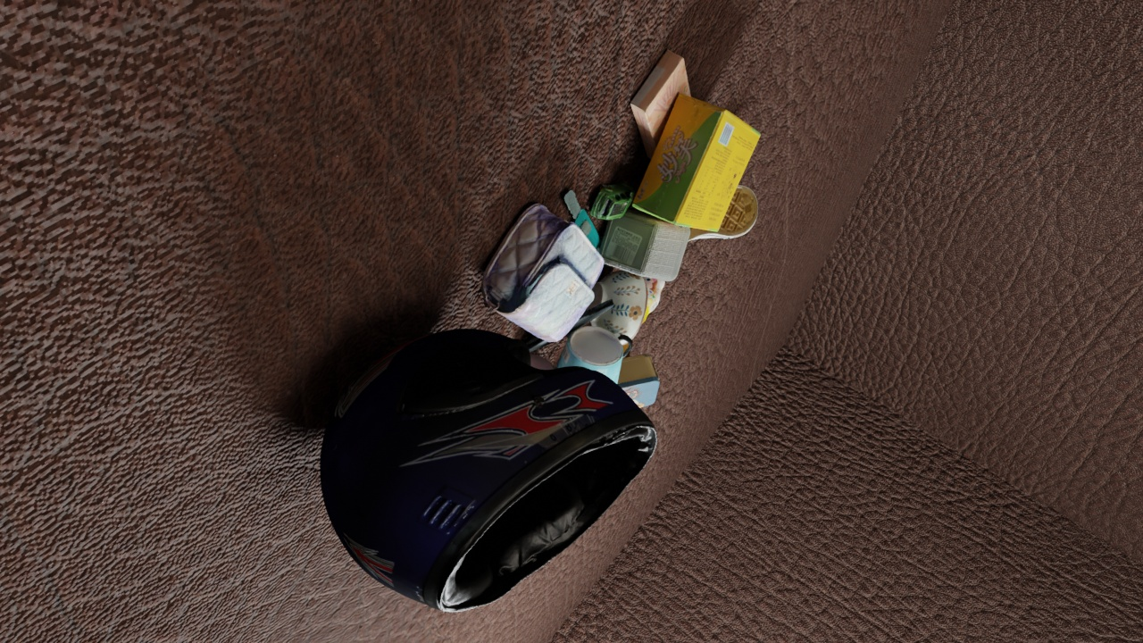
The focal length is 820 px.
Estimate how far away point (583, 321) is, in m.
1.128
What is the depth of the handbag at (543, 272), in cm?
98.6
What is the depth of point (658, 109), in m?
1.048
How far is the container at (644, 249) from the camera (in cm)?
116.9
